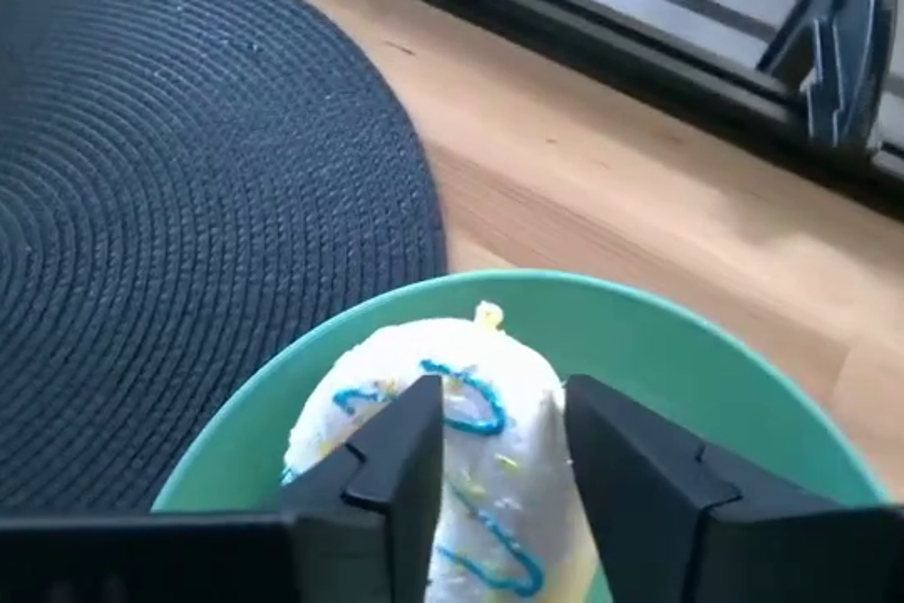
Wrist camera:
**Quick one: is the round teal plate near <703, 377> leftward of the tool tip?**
no

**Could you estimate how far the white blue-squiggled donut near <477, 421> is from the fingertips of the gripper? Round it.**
Approximately 1 cm.

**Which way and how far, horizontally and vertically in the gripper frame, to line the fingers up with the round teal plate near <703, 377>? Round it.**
It's 7 cm to the right and 3 cm down in the gripper's frame.

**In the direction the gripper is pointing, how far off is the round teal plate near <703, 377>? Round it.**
Around 6 cm to go.

